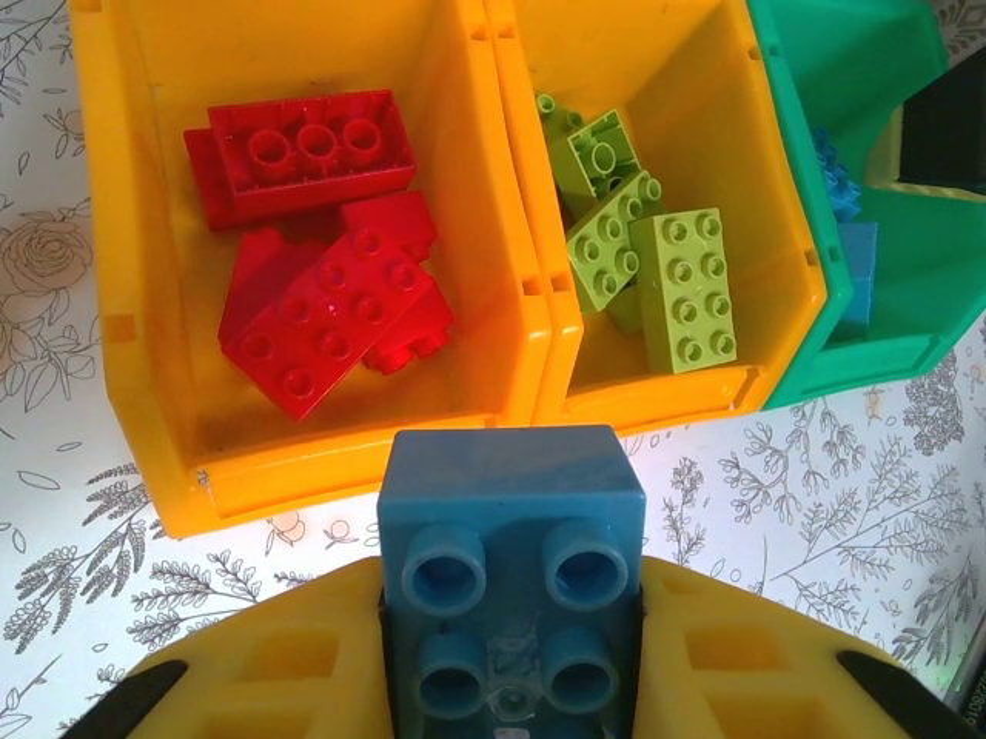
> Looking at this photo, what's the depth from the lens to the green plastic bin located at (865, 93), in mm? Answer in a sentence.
The green plastic bin located at (865, 93) appears at a camera distance of 315 mm.
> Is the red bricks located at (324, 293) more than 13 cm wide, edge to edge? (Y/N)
N
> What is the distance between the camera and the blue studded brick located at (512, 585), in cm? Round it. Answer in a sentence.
Relative to the camera, the blue studded brick located at (512, 585) sits at a depth of 8 cm.
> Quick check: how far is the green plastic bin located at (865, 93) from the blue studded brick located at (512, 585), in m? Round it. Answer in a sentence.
The direct distance between the green plastic bin located at (865, 93) and the blue studded brick located at (512, 585) works out to 0.35 m.
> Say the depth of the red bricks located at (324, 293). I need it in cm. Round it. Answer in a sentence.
The distance between the lens and the red bricks located at (324, 293) is 19 cm.
